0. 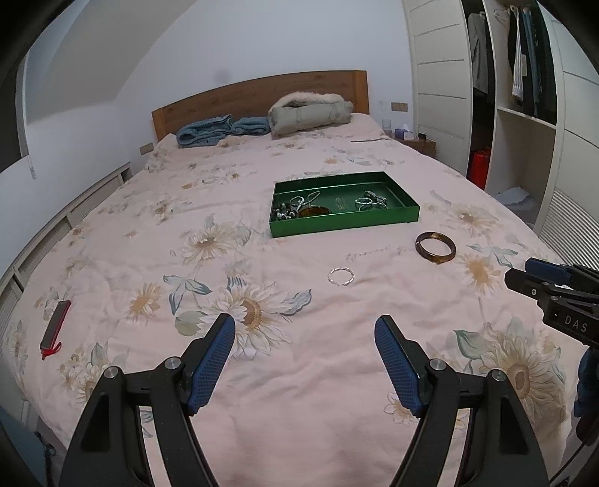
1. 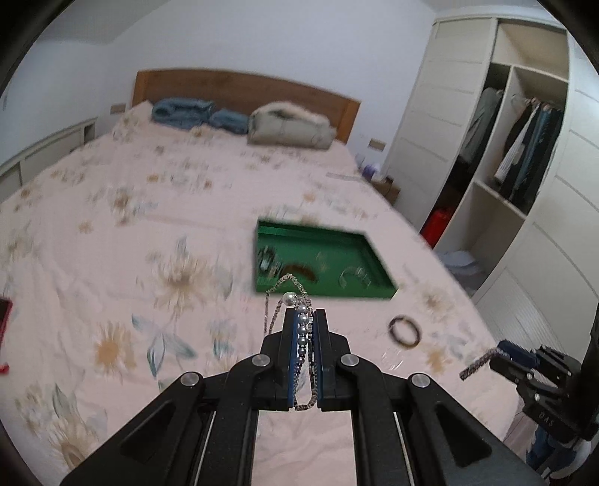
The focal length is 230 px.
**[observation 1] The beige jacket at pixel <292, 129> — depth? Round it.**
roughly 1.22 meters

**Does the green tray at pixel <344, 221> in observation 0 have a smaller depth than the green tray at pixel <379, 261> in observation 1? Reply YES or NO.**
YES

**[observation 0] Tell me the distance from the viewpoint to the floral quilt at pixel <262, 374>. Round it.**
roughly 0.22 meters

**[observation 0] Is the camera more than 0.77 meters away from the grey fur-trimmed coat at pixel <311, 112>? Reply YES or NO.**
YES

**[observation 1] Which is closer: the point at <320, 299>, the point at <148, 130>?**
the point at <320, 299>

